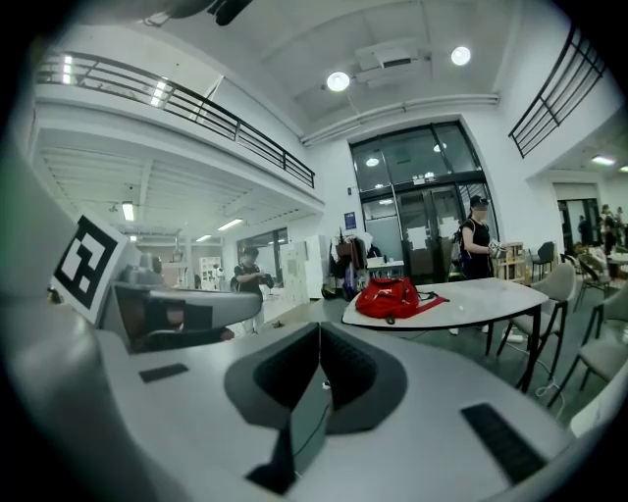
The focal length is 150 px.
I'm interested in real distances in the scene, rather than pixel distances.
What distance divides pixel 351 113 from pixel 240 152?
158.04 inches

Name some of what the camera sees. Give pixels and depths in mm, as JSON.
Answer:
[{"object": "red backpack", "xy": [392, 298], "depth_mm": 761}]

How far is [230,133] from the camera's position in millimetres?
2024

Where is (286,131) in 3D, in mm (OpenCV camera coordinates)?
(-952, -3357, 3529)

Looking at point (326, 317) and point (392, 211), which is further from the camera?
point (392, 211)

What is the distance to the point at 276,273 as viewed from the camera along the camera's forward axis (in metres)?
5.27

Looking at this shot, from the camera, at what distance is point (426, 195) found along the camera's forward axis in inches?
125.53

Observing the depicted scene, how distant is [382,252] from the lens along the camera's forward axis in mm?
3767

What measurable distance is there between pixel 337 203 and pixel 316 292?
2494 millimetres

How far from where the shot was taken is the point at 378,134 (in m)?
3.67

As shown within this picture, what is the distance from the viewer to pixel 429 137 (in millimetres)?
3054

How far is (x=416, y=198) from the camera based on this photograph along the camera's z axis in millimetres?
3316

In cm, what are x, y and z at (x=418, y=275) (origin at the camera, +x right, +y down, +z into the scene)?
(250.5, 66.0, 330.3)

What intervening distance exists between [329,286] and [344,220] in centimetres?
181.7

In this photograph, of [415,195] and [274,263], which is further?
[274,263]

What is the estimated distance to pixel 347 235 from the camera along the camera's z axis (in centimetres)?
379.6

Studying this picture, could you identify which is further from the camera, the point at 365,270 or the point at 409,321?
the point at 365,270

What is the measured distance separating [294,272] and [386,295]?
3.49m
